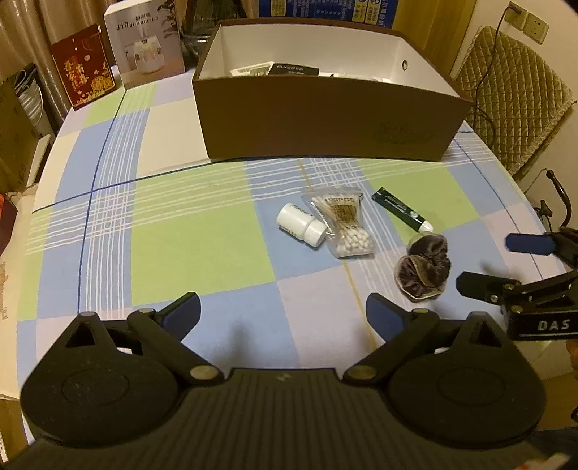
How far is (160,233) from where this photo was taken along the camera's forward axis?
0.890ft

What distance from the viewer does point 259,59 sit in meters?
0.421

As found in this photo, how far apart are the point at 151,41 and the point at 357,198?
1.497 ft

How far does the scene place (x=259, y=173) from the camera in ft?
1.055

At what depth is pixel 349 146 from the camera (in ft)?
1.059

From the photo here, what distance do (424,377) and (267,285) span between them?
20.1 centimetres

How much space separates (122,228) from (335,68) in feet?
1.497

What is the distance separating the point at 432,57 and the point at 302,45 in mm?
679

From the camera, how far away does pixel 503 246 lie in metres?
0.276

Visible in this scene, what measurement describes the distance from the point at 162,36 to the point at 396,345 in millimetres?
550

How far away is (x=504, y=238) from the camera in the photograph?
0.283m

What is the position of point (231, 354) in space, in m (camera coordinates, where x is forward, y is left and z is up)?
(0.211, 0.045, -0.106)

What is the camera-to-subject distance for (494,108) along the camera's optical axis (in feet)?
2.034

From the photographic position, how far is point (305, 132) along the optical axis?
0.300m

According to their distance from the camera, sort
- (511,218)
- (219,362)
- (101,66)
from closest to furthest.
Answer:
(219,362) → (511,218) → (101,66)

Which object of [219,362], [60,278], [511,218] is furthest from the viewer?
[511,218]

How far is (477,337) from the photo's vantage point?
0.228 feet

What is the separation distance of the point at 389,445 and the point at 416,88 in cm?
31.2

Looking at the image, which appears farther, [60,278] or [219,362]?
[60,278]

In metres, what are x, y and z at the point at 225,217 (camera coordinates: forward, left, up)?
(0.286, 0.063, 0.014)

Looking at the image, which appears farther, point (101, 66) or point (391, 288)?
point (101, 66)

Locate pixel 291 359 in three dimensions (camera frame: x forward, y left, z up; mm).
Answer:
(211, -7, -110)

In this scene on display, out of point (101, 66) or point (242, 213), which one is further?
point (101, 66)
